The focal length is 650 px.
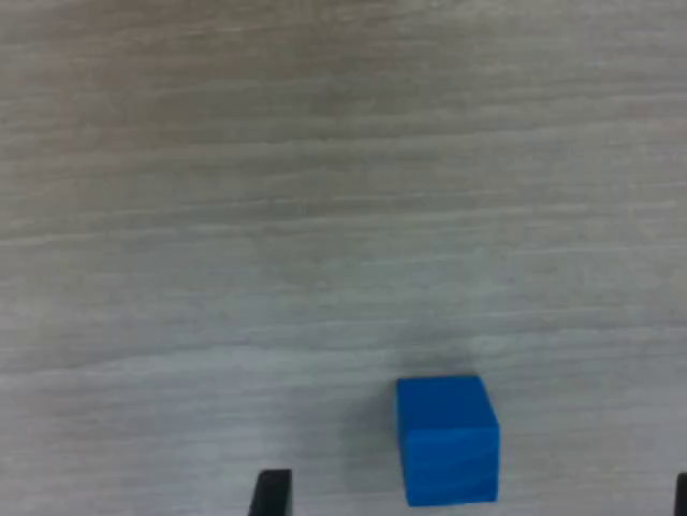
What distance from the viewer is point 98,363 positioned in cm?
19.2

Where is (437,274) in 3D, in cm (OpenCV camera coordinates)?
(2.7, 0.4, 18.3)

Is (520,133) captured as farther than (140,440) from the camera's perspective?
No

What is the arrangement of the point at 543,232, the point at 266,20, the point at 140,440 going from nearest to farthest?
the point at 266,20
the point at 543,232
the point at 140,440

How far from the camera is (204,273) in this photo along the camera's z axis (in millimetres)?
182

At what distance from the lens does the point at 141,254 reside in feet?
0.59

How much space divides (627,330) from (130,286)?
142 mm

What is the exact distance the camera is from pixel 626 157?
17.1 cm

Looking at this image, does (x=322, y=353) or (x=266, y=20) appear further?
(x=322, y=353)

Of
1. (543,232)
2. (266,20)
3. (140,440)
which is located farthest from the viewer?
(140,440)

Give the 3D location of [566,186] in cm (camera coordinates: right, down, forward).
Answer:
(5.9, -1.9, 17.4)

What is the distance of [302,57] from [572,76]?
0.07 m

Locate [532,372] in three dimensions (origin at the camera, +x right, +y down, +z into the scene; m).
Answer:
(0.057, 0.033, 0.196)

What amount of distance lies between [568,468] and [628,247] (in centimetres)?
7.5

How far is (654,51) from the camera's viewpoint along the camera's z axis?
161 mm

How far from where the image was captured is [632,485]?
0.21m

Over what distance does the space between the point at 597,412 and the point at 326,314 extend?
0.291 ft

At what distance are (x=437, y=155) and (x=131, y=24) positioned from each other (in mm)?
81

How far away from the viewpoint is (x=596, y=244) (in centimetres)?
18.0

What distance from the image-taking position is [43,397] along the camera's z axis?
0.20 m

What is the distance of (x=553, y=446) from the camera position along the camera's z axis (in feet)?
0.68

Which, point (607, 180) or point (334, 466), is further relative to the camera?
point (334, 466)

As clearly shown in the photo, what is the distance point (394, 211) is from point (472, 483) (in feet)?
0.25
